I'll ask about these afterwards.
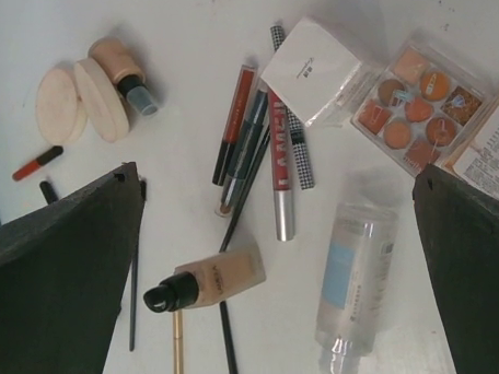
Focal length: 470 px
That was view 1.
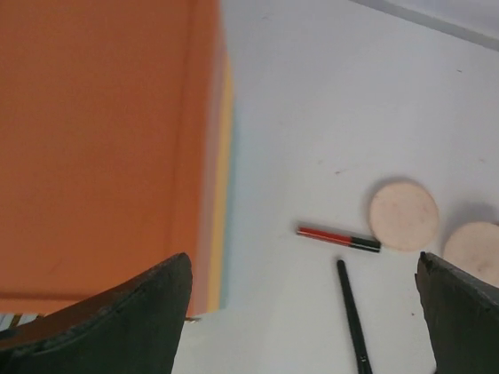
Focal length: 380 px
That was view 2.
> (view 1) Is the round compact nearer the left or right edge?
left
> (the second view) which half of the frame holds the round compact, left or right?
right
